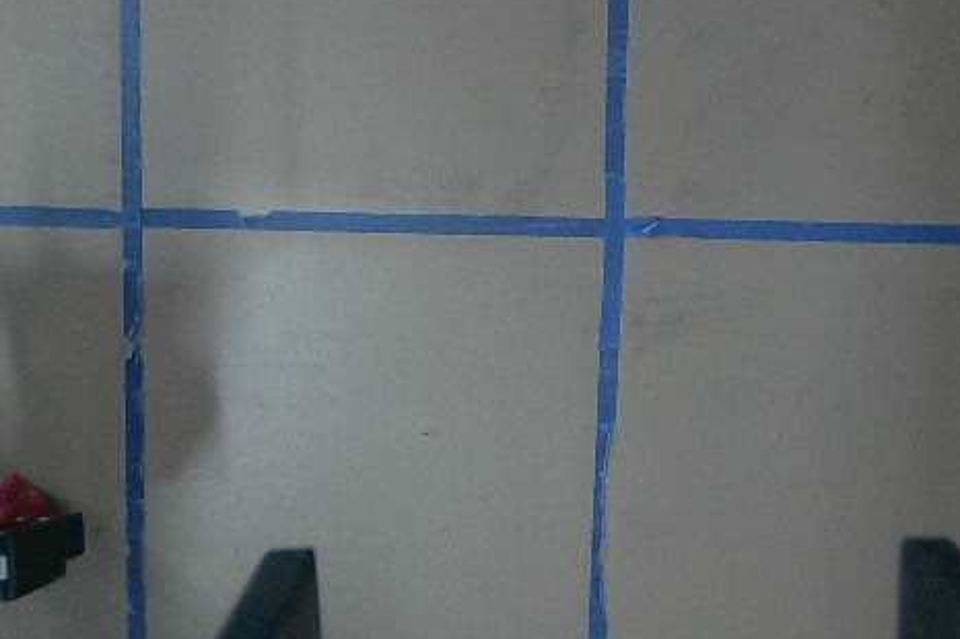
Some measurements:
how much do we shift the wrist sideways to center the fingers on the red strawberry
For the red strawberry: 11 inches left.
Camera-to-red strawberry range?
19 inches, roughly.
